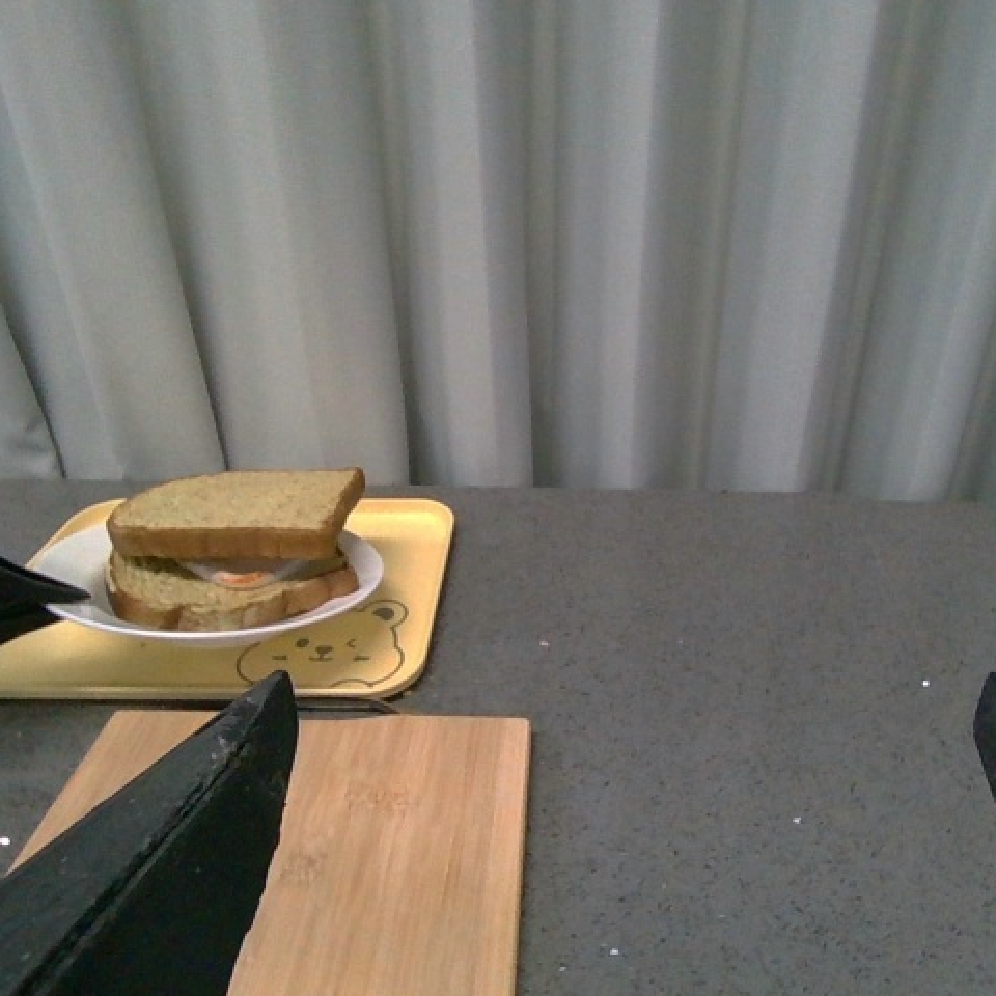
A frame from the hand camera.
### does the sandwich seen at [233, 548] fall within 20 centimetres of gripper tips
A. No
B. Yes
A

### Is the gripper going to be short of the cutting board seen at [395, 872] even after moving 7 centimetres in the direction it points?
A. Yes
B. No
A

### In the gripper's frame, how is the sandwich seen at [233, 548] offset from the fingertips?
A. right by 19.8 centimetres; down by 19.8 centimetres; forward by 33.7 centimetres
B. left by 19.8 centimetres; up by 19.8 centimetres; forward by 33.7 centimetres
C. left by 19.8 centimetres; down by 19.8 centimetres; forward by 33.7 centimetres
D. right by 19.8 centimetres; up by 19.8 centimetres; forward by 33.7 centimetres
C

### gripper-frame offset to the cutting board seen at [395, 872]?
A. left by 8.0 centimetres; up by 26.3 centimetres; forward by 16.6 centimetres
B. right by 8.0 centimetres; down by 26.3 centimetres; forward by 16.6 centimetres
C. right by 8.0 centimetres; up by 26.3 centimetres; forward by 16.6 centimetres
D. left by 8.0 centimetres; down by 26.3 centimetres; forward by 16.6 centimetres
D

